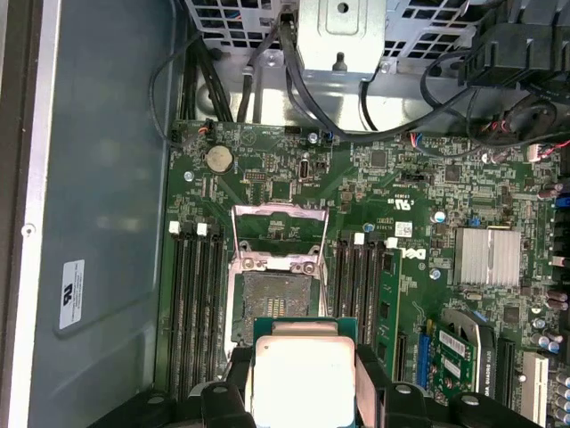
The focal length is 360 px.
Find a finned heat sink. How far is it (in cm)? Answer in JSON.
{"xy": [484, 254], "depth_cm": 26.0}
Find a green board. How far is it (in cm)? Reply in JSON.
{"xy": [419, 178], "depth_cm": 26.6}
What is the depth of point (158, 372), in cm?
27.0
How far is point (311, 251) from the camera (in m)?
0.272
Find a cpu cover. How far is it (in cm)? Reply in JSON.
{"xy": [280, 262], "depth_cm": 26.7}
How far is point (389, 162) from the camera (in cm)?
27.4
